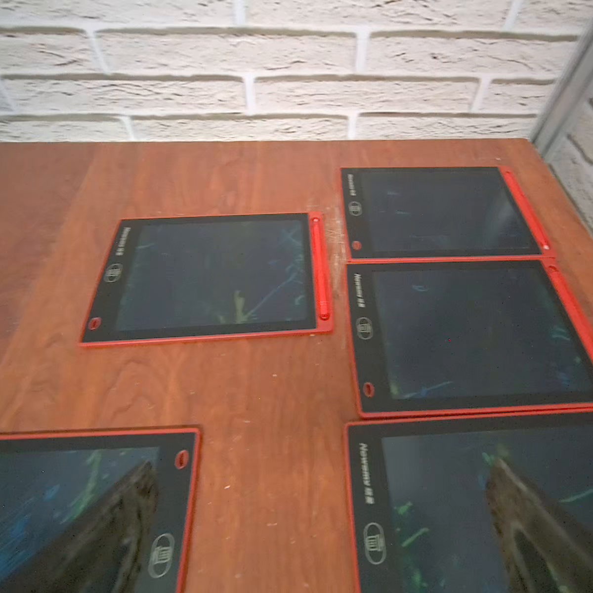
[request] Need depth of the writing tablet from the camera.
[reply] 321 millimetres
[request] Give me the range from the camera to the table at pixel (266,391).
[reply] 268 millimetres
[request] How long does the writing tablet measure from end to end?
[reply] 217 millimetres
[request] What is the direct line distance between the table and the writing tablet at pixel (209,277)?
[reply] 121 millimetres
